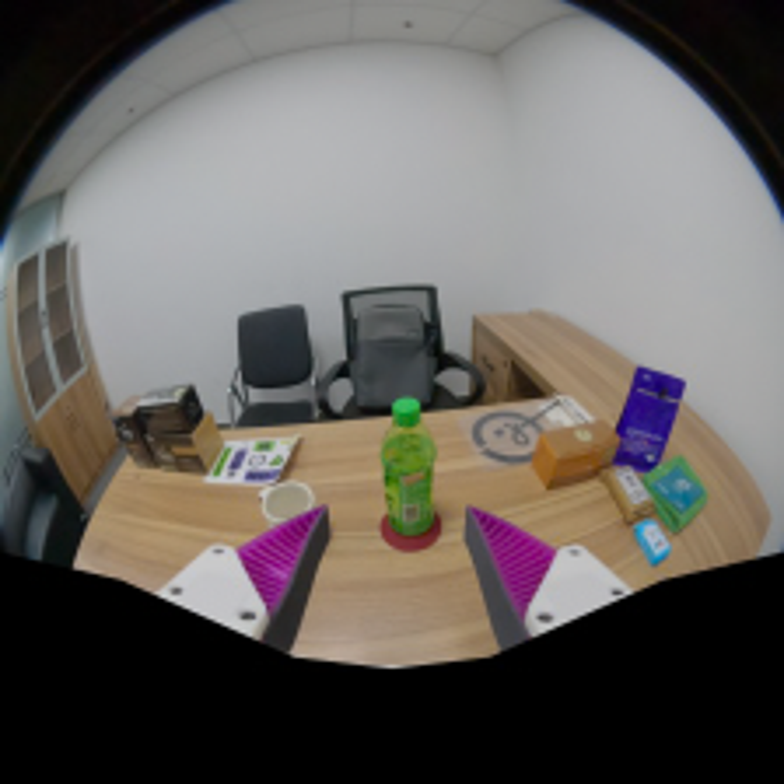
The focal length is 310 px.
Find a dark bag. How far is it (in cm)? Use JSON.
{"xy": [162, 428], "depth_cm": 45.5}
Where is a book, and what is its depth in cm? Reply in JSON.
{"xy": [250, 460], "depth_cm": 54.7}
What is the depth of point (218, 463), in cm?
53.7
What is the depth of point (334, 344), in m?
1.77
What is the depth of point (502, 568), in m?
0.09
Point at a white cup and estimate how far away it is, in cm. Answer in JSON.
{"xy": [278, 502], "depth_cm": 38.4}
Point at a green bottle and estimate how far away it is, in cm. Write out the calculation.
Position in the image: (407, 470)
Edge pixels: (383, 467), (432, 467)
Span in the image = 432 − 383 = 49 px
True span ≈ 5.3 cm
Distance = focal length × true span ÷ span in the image = 310 × 5.3 ÷ 49 = 33.5 cm
